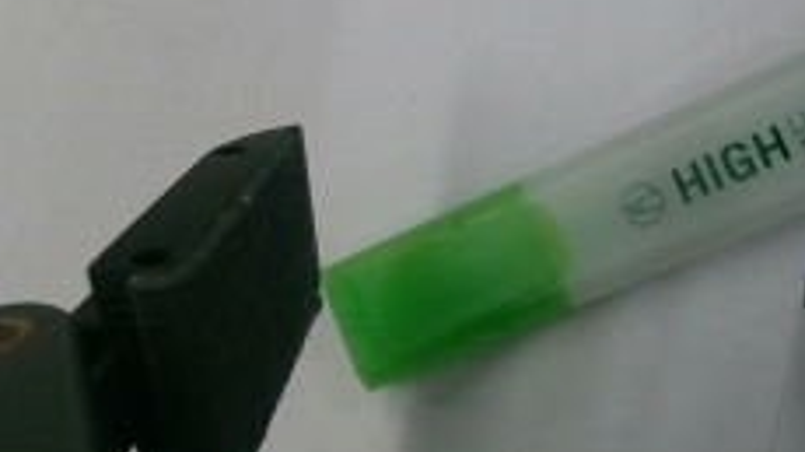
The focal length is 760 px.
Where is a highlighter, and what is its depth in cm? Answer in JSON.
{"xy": [712, 173], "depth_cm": 12.3}
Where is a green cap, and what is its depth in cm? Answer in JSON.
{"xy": [456, 285], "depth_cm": 12.7}
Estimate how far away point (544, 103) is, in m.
0.141
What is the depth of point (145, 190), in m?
0.151
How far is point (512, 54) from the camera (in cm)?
14.3
